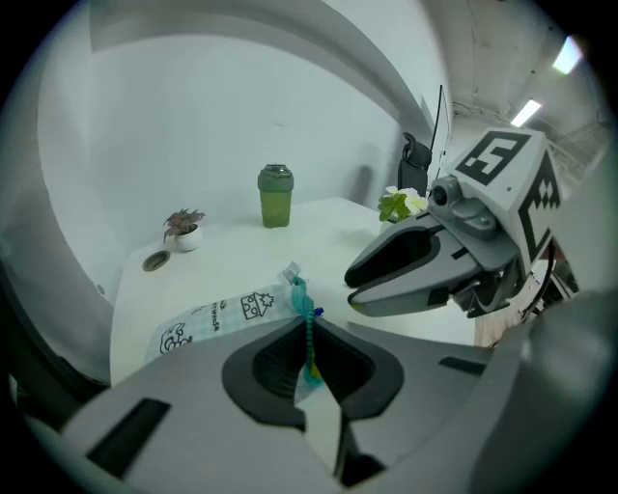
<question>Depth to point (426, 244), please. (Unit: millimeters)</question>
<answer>114</answer>
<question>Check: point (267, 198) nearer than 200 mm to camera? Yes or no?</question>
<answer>no</answer>
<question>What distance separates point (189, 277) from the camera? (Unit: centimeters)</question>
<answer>21</answer>
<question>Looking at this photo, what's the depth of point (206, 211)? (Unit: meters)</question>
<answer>0.41</answer>
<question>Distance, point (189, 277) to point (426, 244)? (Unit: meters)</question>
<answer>0.34</answer>
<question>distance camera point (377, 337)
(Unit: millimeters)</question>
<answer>157</answer>
